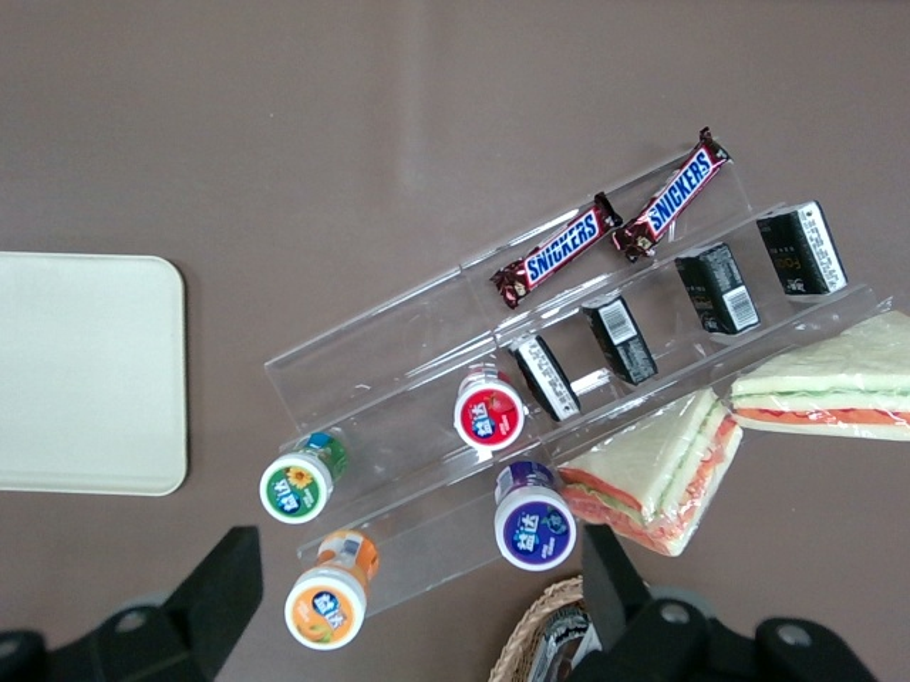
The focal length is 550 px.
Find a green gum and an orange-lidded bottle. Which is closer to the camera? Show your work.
Green gum: at (299, 482), depth ~ 43.7 cm
Orange-lidded bottle: at (327, 603), depth ~ 37.7 cm
Depths: 37.7 < 43.7
Answer: orange-lidded bottle
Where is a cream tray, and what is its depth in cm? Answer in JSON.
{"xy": [87, 374], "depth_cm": 60.4}
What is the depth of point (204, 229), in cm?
59.0
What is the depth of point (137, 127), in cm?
58.3
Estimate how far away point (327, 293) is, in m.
0.592
